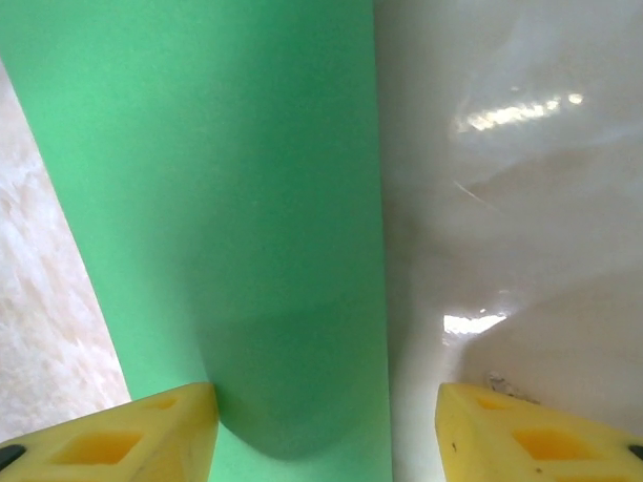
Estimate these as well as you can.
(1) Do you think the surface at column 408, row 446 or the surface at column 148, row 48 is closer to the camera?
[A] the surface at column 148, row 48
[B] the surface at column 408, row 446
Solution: A
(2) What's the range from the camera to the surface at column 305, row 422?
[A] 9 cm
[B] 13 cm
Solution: A
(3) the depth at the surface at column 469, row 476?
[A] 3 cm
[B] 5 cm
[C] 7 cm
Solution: C
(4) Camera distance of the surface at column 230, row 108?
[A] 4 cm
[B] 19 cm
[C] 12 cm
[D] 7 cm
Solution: D
